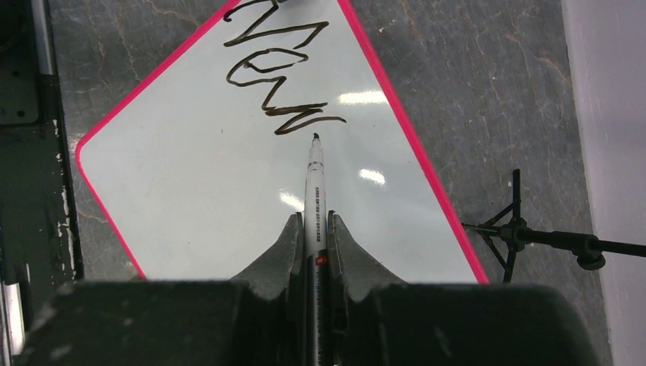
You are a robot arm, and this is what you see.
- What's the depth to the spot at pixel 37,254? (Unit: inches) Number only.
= 12.9
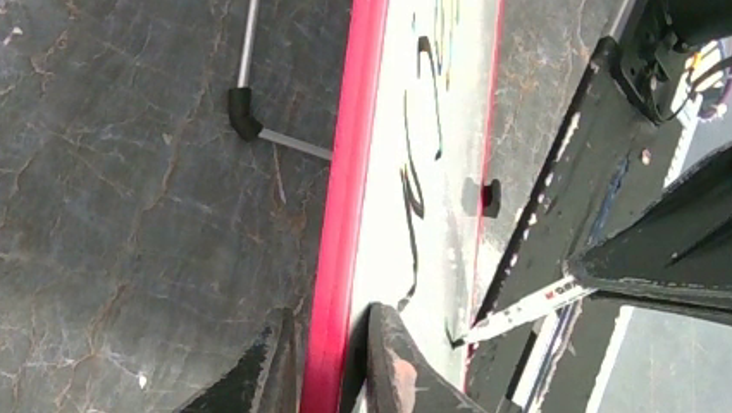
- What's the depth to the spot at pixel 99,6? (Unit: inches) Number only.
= 12.4
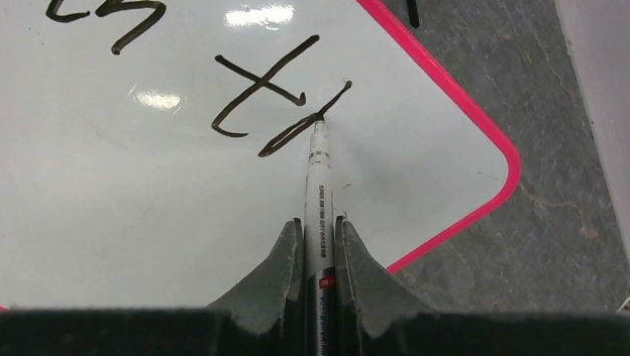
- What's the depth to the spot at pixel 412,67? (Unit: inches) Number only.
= 7.0
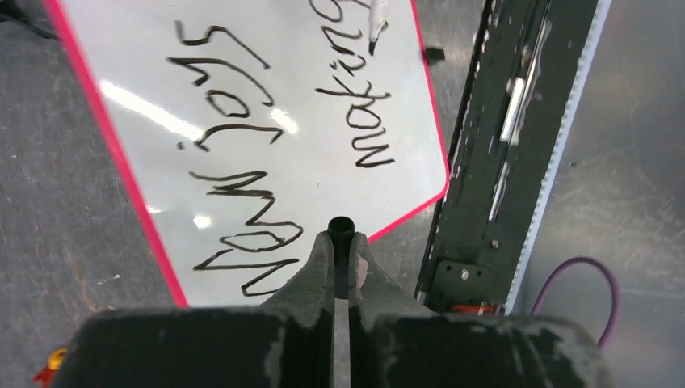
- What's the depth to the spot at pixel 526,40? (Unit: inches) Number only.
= 15.2
